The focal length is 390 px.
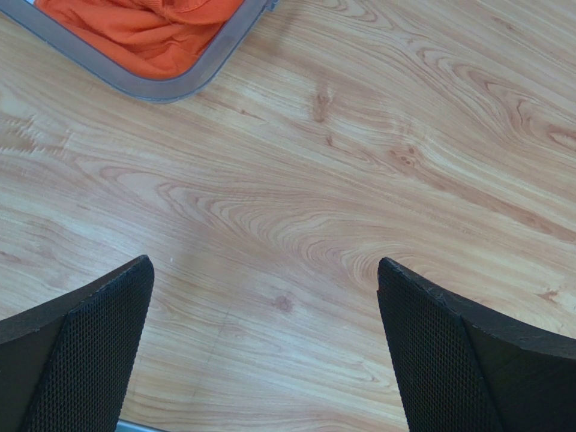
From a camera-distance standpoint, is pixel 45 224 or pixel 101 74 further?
pixel 45 224

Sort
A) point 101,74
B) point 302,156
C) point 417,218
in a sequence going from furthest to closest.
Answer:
point 417,218
point 302,156
point 101,74

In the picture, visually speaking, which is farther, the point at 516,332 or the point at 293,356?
the point at 293,356

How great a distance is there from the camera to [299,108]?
33.0cm

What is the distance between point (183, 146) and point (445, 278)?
0.253 metres

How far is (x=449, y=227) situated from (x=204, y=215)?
0.219 meters

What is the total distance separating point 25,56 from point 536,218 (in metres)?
0.463

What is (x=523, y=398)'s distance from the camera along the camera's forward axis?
0.067 metres

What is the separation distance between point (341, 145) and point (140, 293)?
244 millimetres

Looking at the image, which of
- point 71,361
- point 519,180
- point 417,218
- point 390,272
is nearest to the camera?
point 71,361

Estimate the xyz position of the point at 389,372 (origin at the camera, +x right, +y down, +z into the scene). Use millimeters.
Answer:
(85, 132, 331)

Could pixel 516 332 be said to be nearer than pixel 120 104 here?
Yes

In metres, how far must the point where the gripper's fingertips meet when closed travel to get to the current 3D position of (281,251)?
0.167

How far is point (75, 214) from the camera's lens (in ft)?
0.908

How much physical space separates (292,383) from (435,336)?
0.235m

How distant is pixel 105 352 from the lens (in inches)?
4.05

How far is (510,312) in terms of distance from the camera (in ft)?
1.210

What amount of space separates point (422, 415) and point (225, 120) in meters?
0.259

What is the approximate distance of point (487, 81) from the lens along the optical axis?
385 millimetres

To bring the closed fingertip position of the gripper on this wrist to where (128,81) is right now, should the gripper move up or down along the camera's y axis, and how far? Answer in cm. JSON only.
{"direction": "up", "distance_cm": 9.5}

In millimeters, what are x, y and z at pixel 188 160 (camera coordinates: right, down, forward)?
(-78, -44, 302)

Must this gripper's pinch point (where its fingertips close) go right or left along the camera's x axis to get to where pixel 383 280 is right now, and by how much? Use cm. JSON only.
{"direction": "right", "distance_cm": 4.4}

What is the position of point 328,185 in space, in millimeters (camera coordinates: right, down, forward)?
(33, -26, 332)

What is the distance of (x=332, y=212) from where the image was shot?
1.084 ft

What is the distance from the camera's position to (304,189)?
32.6 cm

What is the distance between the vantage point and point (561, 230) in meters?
0.393

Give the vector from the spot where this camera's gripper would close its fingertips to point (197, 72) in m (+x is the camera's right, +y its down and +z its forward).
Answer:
(-0.043, -0.103, 0.074)
